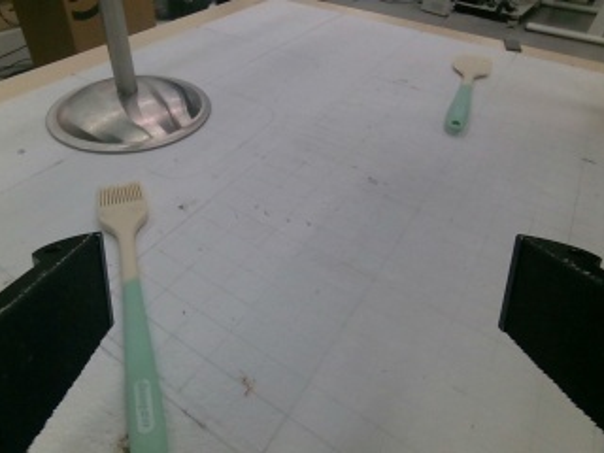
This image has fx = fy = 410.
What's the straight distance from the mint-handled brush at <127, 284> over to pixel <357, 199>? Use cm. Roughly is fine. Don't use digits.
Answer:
seventeen centimetres
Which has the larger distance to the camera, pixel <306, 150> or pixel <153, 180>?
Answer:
pixel <306, 150>
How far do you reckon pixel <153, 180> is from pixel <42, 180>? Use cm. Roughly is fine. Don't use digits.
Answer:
eight centimetres
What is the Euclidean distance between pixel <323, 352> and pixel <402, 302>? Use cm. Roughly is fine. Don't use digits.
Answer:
six centimetres
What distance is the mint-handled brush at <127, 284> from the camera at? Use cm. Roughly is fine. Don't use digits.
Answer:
twenty-two centimetres
